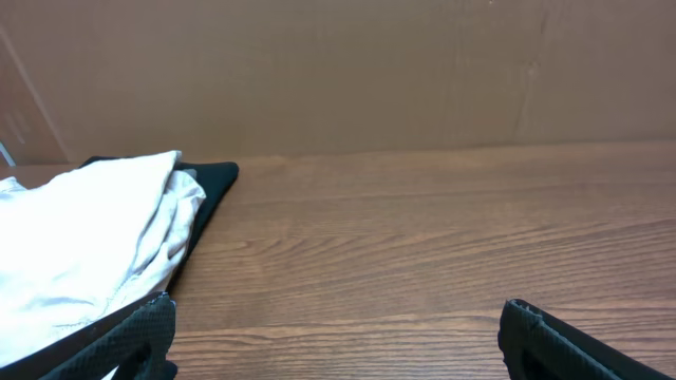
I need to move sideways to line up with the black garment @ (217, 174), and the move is 0.180 m to the left.
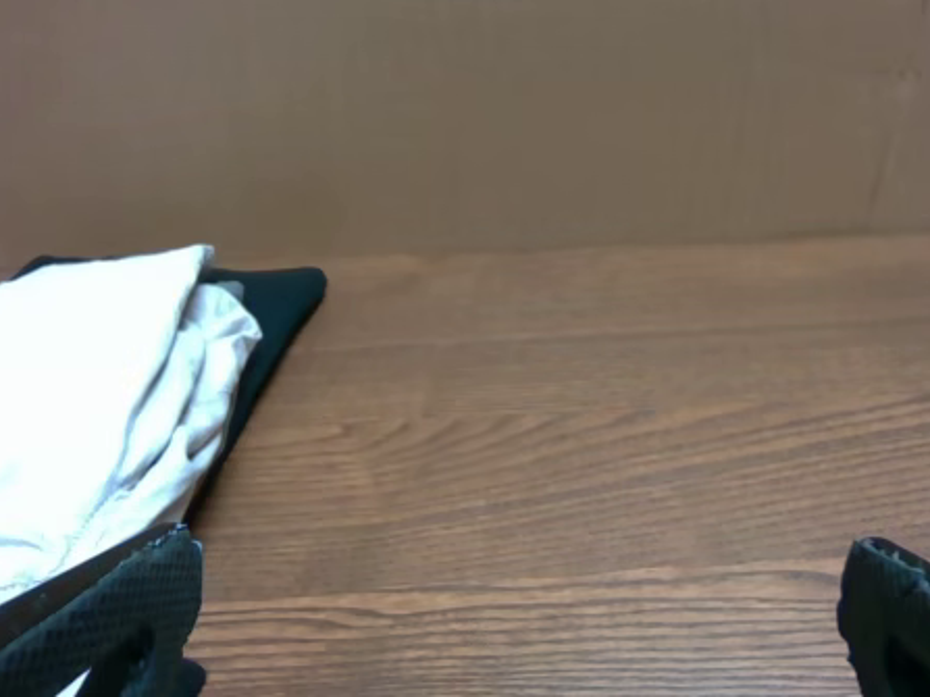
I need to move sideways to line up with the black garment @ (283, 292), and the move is 0.180 m to the left.
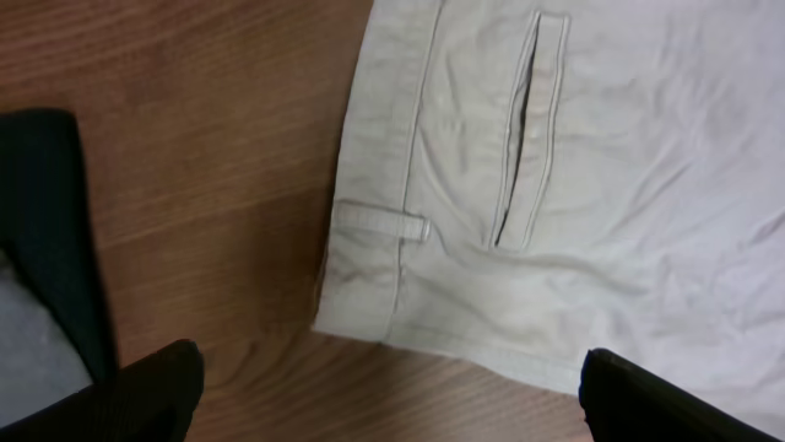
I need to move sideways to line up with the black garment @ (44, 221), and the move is 0.220 m to the left.
